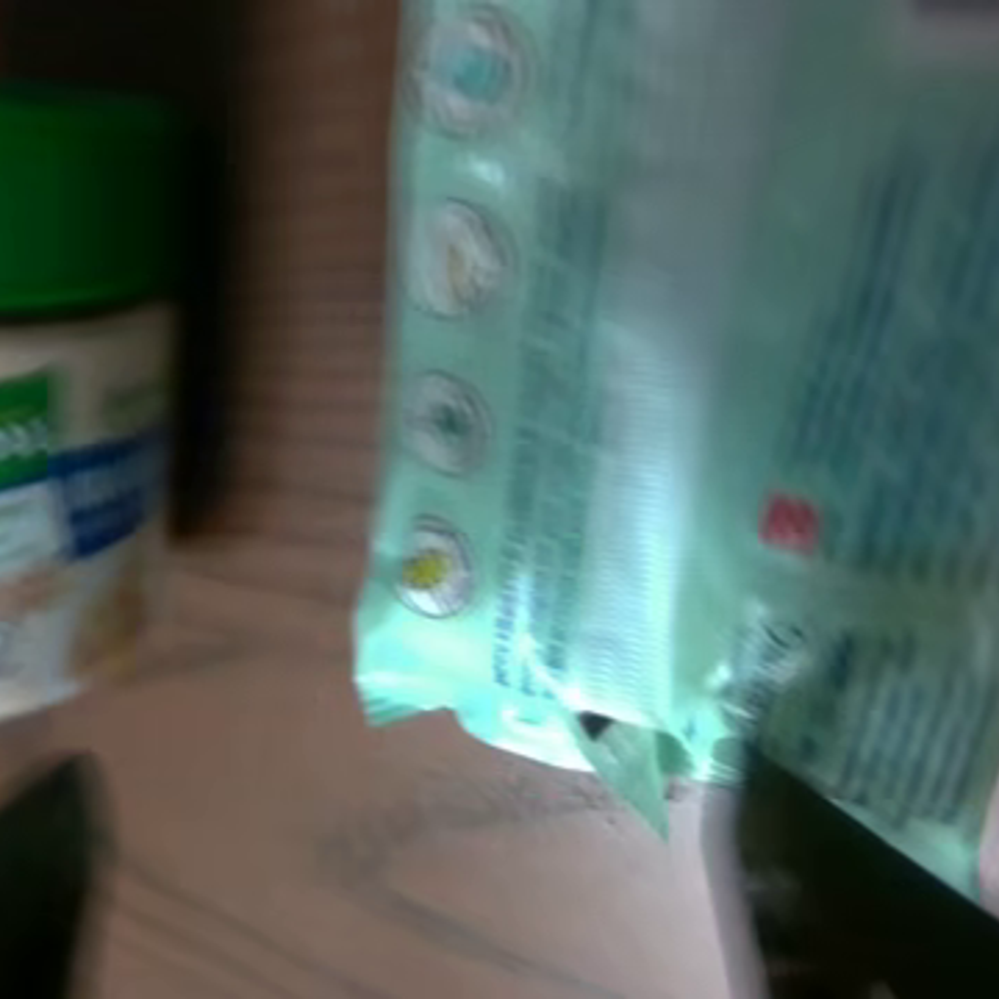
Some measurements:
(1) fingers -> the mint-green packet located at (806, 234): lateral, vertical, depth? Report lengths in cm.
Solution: right: 3.7 cm; up: 5.9 cm; forward: 1.0 cm
